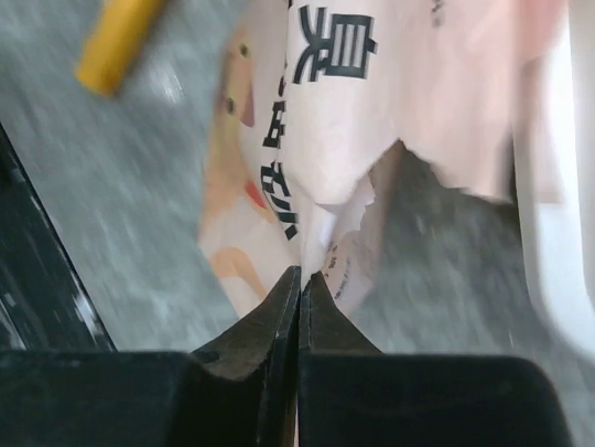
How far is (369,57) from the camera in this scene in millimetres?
126

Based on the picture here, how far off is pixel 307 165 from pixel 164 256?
0.773 feet

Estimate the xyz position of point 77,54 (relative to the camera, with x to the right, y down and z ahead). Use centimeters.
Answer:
(-16.5, -12.7, 33.1)

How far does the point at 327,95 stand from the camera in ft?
0.417

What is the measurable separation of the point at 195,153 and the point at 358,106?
22.2 cm

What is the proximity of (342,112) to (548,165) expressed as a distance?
12.8cm

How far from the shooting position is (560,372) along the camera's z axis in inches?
12.36

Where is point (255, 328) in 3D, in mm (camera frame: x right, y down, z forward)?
(-9, 22, 92)

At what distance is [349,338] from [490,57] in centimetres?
11.2

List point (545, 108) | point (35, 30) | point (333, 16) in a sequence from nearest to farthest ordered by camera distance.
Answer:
1. point (333, 16)
2. point (545, 108)
3. point (35, 30)

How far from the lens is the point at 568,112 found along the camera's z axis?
7.70 inches

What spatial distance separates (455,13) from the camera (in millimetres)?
137

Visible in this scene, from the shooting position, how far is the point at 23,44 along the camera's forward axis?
33.5cm

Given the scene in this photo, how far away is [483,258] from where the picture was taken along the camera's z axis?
31.3cm

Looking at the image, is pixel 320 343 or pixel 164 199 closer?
pixel 320 343

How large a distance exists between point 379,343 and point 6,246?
0.300 m

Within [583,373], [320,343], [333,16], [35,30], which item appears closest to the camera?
[320,343]

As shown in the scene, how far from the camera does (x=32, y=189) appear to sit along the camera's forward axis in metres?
0.343

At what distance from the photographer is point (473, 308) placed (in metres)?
0.317

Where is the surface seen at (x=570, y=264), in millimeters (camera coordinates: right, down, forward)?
(132, 20, 201)

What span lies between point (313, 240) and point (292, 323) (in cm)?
4.1

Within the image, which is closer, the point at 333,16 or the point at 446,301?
the point at 333,16

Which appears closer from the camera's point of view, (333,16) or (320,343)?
(320,343)
